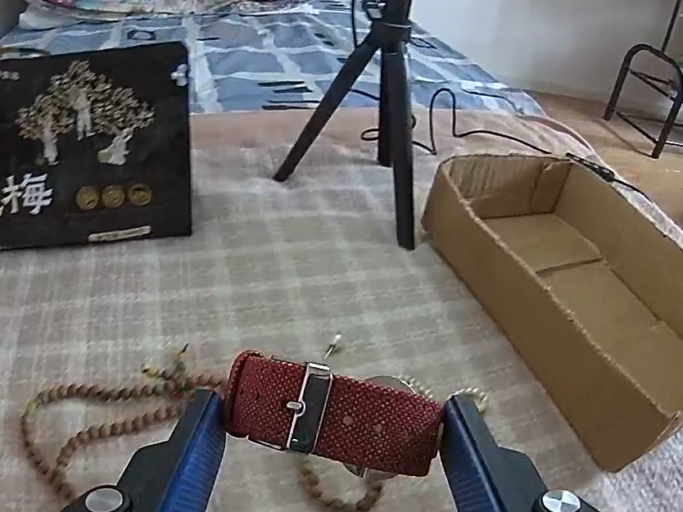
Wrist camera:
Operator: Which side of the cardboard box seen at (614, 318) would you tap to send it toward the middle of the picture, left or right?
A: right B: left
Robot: A
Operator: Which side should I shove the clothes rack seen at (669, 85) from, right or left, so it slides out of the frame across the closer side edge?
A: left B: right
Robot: A
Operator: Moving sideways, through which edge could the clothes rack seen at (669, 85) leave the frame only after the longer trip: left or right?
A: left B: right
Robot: A
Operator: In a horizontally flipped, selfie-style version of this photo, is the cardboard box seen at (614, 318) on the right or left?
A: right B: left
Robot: B
